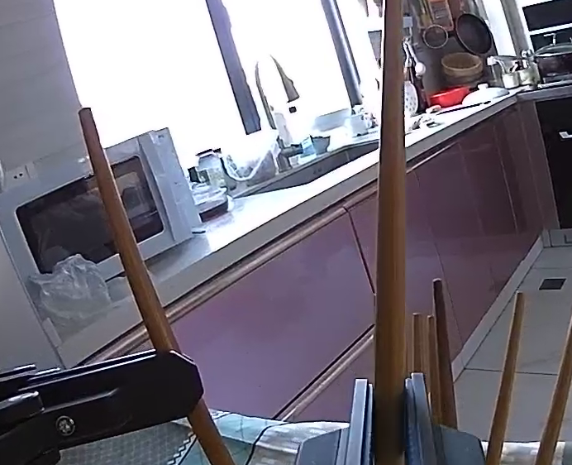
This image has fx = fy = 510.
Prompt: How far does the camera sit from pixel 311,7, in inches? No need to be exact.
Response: 88 in

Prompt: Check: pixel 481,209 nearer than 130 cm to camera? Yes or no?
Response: no

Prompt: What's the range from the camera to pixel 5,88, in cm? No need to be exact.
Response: 119 cm

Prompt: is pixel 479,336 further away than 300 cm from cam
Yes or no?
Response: no

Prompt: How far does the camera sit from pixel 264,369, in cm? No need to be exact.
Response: 98 cm

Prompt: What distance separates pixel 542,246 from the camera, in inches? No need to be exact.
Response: 88 in

